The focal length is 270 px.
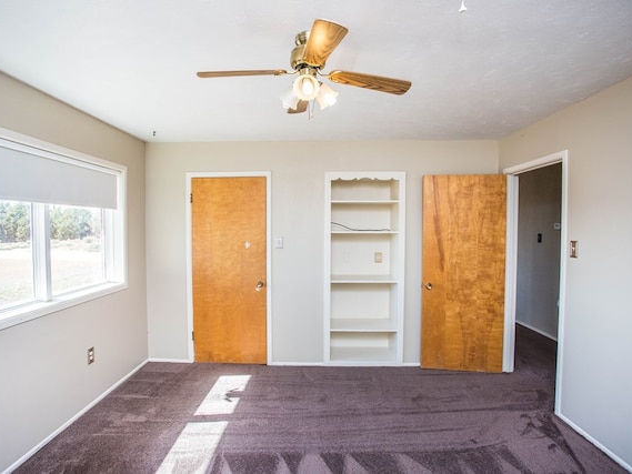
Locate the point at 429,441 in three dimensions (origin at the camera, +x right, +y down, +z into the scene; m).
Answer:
(0.77, 1.41, 1.90)

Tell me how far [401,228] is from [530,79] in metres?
1.50

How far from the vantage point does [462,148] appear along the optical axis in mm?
2893

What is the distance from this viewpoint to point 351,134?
2.66 m

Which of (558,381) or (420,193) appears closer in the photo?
(558,381)

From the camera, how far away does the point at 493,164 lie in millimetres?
2911

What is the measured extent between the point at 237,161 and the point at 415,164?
1879 mm

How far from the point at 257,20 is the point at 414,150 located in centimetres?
213

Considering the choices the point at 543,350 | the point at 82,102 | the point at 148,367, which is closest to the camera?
the point at 82,102

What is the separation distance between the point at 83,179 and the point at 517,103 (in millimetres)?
3383

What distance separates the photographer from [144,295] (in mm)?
2843

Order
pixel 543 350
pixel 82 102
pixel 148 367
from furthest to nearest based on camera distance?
pixel 543 350 → pixel 148 367 → pixel 82 102

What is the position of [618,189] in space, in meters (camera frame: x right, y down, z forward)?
(1.91, -0.30, 1.79)

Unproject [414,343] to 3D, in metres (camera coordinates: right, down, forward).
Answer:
(1.04, 1.13, 2.92)

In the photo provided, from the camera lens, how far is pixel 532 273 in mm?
4040

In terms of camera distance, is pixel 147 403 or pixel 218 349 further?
pixel 218 349

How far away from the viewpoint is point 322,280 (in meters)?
2.87

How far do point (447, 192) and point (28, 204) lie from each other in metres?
3.42

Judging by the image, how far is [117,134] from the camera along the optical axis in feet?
7.96

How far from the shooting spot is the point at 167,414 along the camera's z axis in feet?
6.82

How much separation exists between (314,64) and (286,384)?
99.1 inches

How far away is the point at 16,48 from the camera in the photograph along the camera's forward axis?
132 centimetres

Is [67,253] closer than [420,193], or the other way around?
[67,253]
